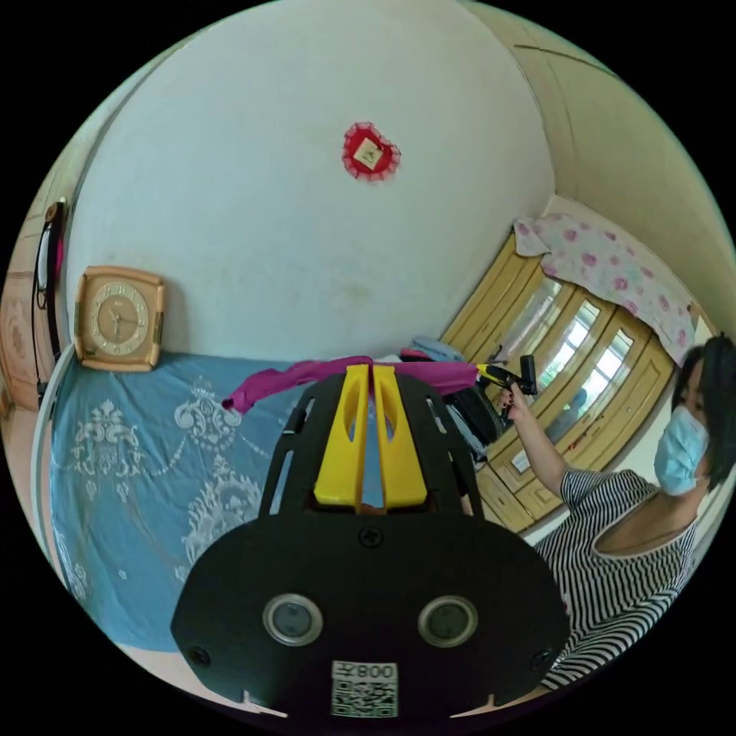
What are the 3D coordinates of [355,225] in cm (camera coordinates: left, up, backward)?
(12.2, 111.4, -138.7)

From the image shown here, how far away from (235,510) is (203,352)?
46.00 inches

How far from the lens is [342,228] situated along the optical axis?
4.432 ft

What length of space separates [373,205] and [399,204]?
25.0cm

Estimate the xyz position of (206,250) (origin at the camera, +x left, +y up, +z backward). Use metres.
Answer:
(0.982, 0.741, -0.929)

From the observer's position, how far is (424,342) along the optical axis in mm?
2901

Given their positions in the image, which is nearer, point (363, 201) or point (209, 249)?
point (209, 249)

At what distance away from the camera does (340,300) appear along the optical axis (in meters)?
1.815

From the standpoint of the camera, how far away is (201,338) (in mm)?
1258

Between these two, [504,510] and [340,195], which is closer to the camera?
[340,195]

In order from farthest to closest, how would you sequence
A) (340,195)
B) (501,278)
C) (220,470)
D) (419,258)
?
(501,278)
(419,258)
(340,195)
(220,470)

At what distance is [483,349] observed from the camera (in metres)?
2.928

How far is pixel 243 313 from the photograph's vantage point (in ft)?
4.472

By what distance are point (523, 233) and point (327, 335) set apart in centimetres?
316.7

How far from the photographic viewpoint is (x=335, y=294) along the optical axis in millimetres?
1739

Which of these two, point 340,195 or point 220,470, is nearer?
point 220,470

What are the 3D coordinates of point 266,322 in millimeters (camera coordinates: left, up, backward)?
(814, 407, -1528)

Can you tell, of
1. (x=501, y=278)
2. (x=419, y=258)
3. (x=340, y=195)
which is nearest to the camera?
(x=340, y=195)

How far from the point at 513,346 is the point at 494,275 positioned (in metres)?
1.111

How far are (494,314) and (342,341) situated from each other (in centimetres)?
226.5

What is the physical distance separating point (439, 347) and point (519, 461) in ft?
6.615

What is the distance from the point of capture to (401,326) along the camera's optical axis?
256.9 centimetres

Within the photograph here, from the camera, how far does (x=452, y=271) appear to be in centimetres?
242.3
